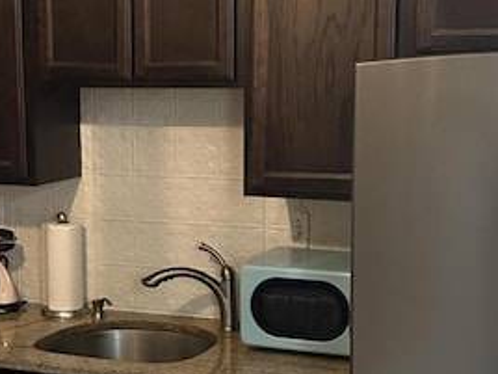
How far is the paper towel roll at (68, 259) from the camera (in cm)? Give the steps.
Opposite edges: (62, 213), (65, 318)
Real size ≈ 33.7 cm
Apparent size = √((65 - 62)² + (318 - 213)²) = 105 px
Focal length ≈ 1210 px
Distance from the camera = focal length · real size / apparent size = 1210 · 33.7 / 105 = 388.4 cm
